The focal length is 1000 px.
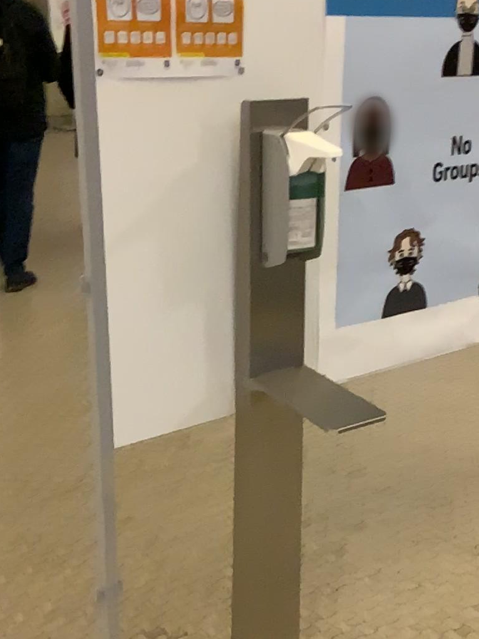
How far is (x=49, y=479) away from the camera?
3.34m

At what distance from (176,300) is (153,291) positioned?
56 millimetres

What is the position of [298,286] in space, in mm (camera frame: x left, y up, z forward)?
(-117, 65, 1961)

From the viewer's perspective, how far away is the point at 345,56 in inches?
75.6

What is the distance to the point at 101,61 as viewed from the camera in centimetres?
162

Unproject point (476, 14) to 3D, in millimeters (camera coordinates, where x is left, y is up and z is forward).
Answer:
(-506, 650, 2106)

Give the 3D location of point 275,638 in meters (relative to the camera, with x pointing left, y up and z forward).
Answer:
(-0.08, -0.67, 2.09)

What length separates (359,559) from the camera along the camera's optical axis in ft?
9.32

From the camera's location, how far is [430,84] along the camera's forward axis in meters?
2.08

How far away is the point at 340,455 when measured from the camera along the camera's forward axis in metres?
3.47

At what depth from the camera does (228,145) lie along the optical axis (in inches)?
71.1

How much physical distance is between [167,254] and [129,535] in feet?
4.69

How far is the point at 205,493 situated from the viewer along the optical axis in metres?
3.24

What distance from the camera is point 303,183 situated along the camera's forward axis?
176 centimetres
